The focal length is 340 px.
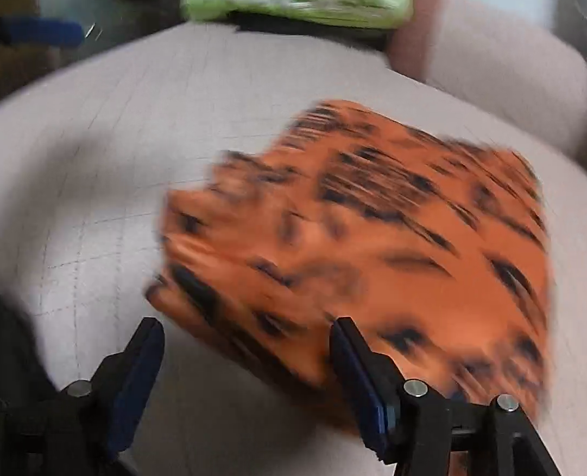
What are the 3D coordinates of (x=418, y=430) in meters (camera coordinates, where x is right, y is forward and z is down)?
(0.031, 0.065, 0.044)

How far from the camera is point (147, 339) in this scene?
0.096 metres

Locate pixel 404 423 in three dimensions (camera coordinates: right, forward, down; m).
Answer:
(0.030, 0.072, 0.047)

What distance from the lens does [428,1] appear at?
541 mm

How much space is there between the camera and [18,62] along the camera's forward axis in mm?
571

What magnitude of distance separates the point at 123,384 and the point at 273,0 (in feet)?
2.310

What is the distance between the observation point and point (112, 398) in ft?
0.222

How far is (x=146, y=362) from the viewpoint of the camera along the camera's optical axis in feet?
0.298

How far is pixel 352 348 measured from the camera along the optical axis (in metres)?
0.101

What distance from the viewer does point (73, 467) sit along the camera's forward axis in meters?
0.044

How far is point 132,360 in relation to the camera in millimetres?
84

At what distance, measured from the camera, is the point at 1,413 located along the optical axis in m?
0.052

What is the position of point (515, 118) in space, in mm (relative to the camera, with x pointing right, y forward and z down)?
(431, 502, -217)
